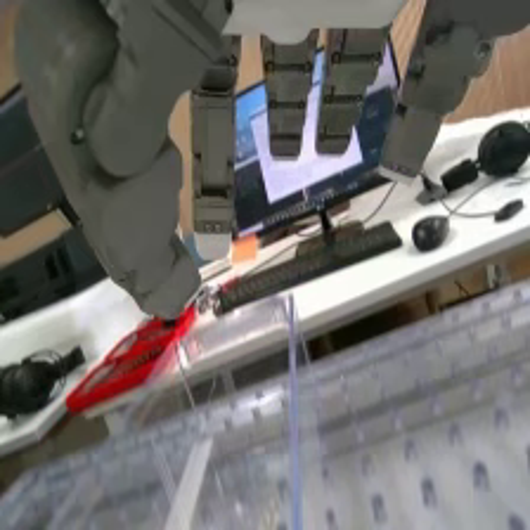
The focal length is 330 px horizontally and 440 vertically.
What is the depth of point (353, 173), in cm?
88.1
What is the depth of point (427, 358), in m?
0.239
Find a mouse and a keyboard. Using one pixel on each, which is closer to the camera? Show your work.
Mouse: pixel (429, 233), depth ~ 60.2 cm
Keyboard: pixel (339, 251), depth ~ 77.1 cm
Comparison: 60.2 < 77.1
Closer to the camera: mouse
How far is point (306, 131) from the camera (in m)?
0.906
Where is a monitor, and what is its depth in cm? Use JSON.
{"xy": [270, 195], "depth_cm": 94.0}
